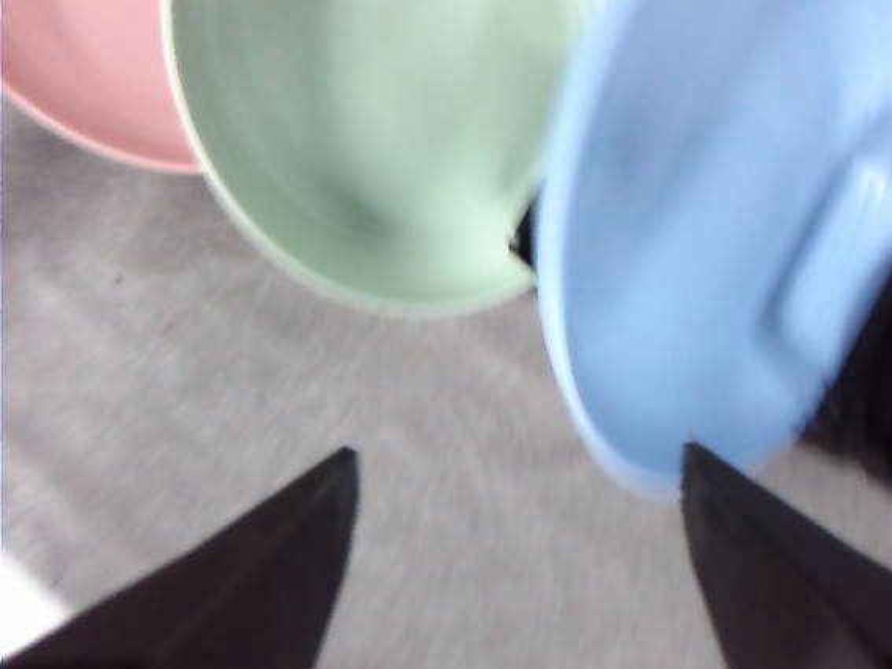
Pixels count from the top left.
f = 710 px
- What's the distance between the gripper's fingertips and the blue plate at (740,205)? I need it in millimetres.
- 170mm
